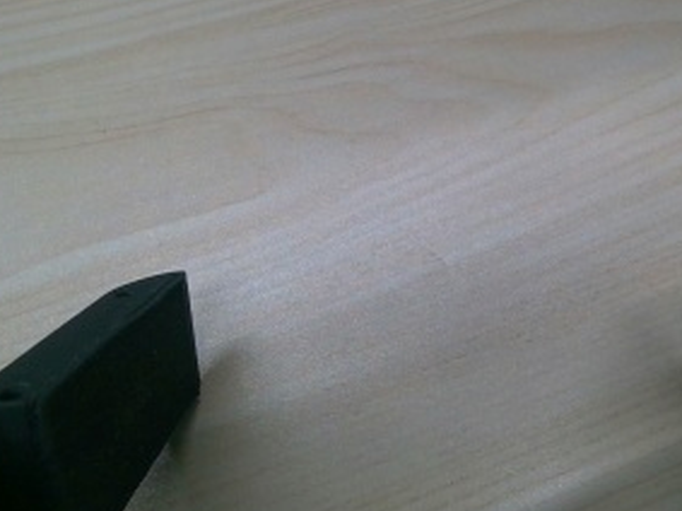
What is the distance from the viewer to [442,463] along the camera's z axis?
110 millimetres

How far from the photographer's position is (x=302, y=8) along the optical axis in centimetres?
18.6

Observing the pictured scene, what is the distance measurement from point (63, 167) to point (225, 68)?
2.25 inches

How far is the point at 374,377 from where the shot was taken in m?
0.121

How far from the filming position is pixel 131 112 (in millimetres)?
168

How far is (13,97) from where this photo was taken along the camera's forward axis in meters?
0.174

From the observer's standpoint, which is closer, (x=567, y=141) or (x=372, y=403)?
(x=372, y=403)

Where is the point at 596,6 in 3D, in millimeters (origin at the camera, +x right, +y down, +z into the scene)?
(91, -89, 176)

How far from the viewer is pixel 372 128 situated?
0.157 metres

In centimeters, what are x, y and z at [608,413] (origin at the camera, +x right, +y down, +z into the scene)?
(6.0, 3.6, 11.2)

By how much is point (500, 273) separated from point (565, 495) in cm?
5.3

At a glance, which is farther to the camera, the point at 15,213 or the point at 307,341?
the point at 15,213

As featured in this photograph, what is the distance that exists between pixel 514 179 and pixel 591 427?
2.72 inches

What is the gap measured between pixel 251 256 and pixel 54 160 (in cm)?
7.0

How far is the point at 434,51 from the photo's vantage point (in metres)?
0.171

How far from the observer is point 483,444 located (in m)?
0.111

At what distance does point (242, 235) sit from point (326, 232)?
0.023 m

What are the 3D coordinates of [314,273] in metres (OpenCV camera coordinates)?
(-0.006, 0.005, 0.136)

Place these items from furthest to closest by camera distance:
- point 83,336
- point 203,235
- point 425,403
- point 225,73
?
1. point 225,73
2. point 203,235
3. point 425,403
4. point 83,336

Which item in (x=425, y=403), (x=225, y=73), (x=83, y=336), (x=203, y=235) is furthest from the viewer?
(x=225, y=73)

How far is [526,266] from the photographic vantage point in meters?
0.131

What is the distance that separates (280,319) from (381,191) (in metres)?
0.045
